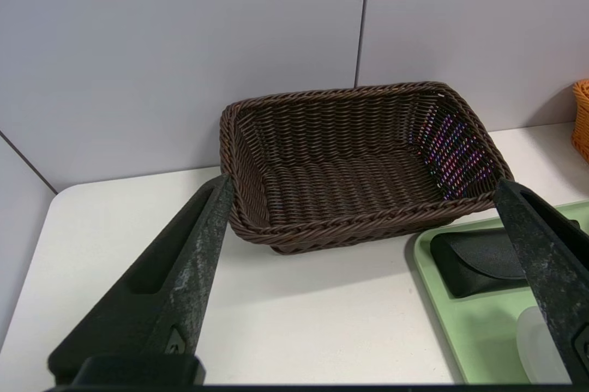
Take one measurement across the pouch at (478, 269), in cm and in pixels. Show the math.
Physical size ≈ 6.7 cm
Opposite edges: (472, 231), (483, 292)
Size in pixels = √((483 - 472)² + (292 - 231)²) = 62 px
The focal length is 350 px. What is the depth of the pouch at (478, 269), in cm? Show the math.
Depth = focal length × physical size / size in pixels = 350 × 6.7 / 62 = 37.8 cm
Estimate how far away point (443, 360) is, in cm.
34.7
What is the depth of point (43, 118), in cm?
38.3
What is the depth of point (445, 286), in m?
0.39
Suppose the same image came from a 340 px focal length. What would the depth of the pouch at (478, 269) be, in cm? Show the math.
Depth = focal length × physical size / size in pixels = 340 × 6.7 / 62 = 36.7 cm
